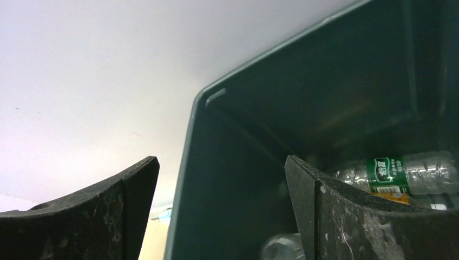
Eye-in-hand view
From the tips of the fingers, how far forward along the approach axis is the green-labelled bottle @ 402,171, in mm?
Roughly 107 mm.

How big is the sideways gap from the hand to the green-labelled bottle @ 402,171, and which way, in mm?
Roughly 289 mm to the right for the green-labelled bottle @ 402,171.

